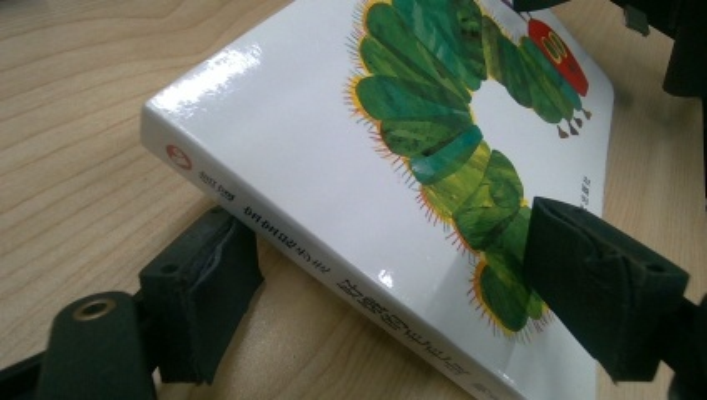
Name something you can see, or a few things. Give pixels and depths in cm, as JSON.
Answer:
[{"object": "book", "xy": [334, 157], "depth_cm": 7.9}]

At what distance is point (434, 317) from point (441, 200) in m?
0.028

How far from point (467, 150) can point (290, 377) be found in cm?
7.6

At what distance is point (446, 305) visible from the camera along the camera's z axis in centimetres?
7.8

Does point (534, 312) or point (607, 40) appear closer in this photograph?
point (534, 312)

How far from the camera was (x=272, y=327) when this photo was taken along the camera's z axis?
0.096 meters

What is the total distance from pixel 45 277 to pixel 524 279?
0.118m

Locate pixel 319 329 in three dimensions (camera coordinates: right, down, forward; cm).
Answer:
(-0.9, 3.6, 10.0)

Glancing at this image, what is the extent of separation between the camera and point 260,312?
3.84 inches

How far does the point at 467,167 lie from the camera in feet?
0.319

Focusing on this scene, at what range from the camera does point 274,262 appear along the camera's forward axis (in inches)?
4.16

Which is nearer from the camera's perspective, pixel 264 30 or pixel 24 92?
pixel 264 30

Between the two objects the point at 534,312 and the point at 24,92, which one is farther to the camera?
the point at 24,92

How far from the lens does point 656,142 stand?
0.712 feet

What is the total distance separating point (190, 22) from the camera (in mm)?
152

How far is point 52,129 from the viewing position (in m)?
0.108

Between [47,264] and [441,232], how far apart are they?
9.7 cm

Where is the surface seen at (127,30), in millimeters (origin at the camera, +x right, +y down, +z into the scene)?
(-87, -65, 138)
